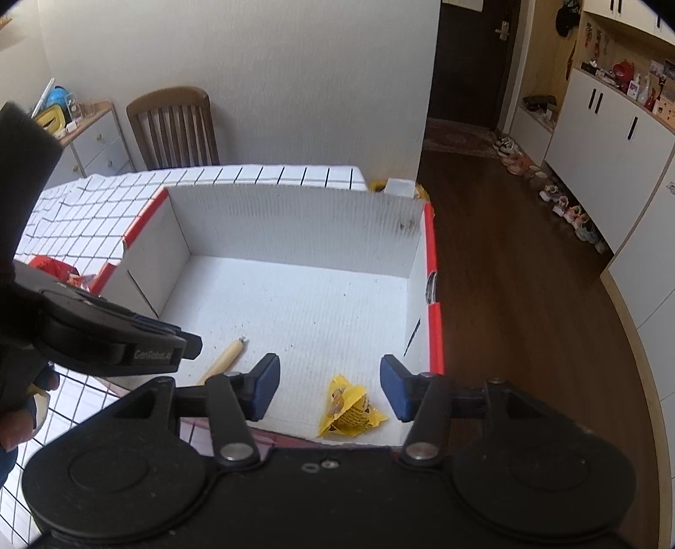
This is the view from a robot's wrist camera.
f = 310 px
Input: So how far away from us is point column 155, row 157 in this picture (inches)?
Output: Maybe 45.1 inches.
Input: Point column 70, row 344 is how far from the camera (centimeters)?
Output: 8.1 centimeters.
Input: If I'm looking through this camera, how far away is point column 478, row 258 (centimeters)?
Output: Estimated at 141.5 centimeters.
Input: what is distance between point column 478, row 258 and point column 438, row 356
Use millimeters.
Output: 1416 millimeters
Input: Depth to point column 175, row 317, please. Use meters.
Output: 0.316 meters.
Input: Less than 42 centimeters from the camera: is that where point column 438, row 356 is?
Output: Yes
